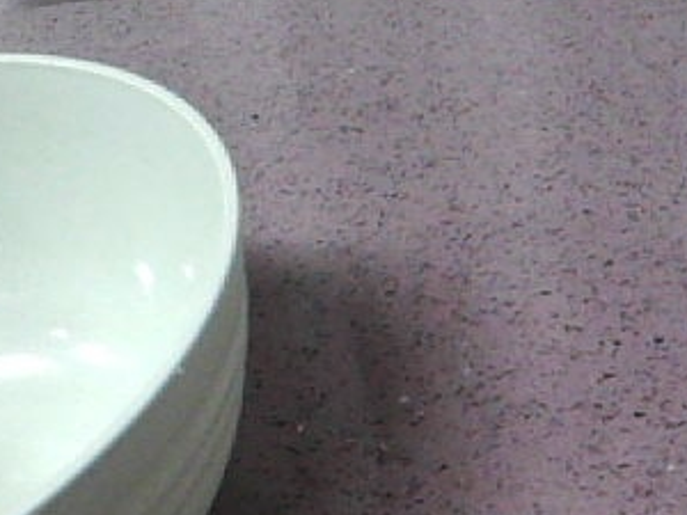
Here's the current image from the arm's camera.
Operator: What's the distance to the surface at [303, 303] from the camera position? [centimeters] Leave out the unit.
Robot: 36.1
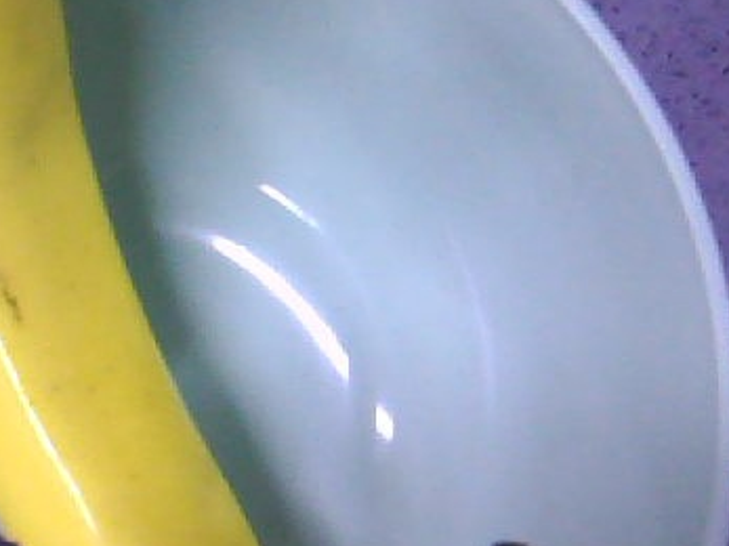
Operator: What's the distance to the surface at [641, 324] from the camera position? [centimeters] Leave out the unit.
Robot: 18.0
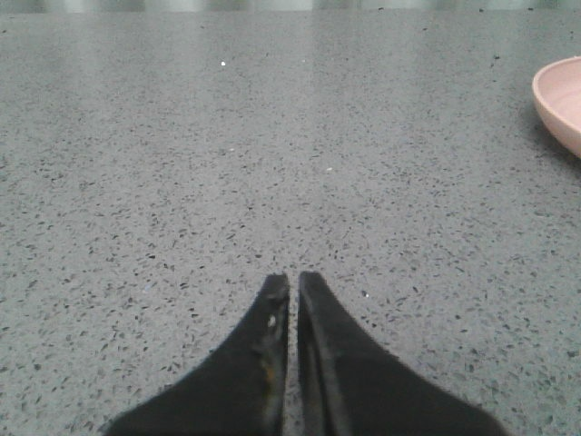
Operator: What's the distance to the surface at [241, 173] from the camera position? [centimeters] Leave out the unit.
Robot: 25.5
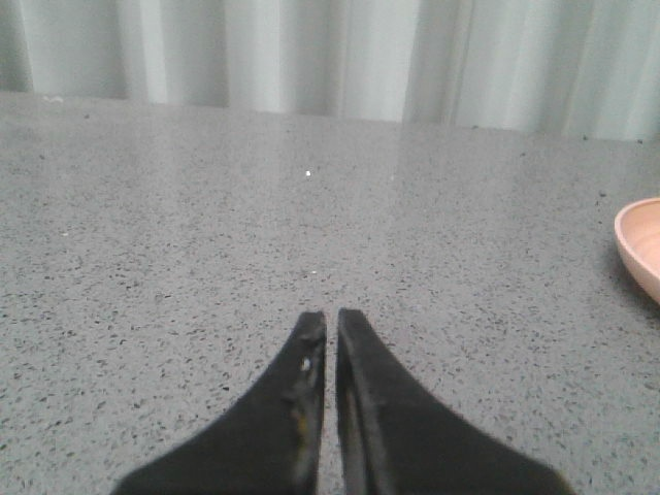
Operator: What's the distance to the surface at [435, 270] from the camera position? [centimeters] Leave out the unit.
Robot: 30.8
